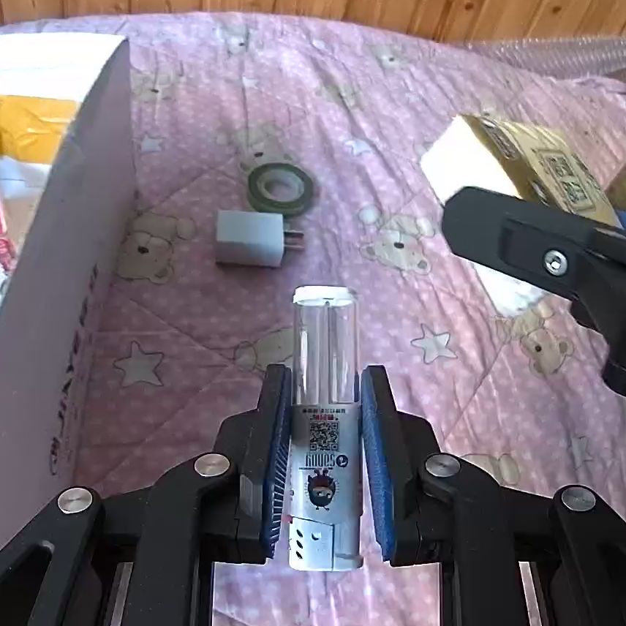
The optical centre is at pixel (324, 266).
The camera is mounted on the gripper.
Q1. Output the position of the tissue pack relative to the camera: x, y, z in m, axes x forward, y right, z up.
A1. (0.113, 0.054, 0.028)

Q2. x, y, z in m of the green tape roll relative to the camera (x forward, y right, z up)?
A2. (0.326, -0.028, 0.054)

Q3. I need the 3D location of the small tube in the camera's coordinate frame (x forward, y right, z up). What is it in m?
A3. (0.121, 0.001, -0.021)

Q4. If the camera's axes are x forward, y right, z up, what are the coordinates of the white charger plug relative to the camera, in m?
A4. (0.273, -0.042, 0.013)

